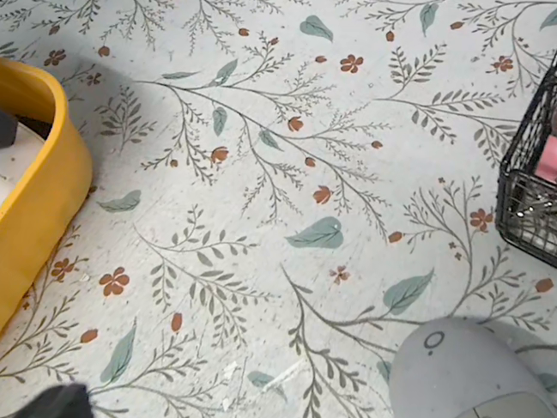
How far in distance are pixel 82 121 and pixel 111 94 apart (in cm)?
2.6

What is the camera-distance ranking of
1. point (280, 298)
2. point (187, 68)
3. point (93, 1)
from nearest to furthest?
1. point (280, 298)
2. point (187, 68)
3. point (93, 1)

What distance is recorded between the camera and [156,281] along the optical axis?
362mm

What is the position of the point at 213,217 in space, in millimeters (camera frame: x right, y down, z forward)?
(-38, 2, 372)

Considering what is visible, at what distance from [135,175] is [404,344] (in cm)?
20.3

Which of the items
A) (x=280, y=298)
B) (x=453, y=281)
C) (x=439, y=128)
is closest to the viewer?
(x=453, y=281)

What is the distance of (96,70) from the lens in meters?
0.454

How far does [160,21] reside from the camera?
465mm

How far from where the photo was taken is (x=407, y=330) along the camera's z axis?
0.314 m

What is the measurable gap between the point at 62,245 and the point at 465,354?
24.9 centimetres

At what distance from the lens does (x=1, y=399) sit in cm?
35.2

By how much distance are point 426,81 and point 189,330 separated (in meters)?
0.207

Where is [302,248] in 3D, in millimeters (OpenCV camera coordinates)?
(16, 19, 349)

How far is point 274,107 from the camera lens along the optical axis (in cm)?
40.0

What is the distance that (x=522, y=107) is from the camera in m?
0.355

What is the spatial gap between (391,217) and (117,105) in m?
0.217

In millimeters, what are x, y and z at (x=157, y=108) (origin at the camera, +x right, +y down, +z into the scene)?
(-84, -69, 424)

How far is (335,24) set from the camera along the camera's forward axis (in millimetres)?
423

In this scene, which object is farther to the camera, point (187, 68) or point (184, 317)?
point (187, 68)

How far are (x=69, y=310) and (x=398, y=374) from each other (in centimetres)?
19.1

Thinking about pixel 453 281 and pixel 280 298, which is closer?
pixel 453 281

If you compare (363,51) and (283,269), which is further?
(363,51)

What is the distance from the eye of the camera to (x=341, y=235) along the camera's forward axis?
1.135ft
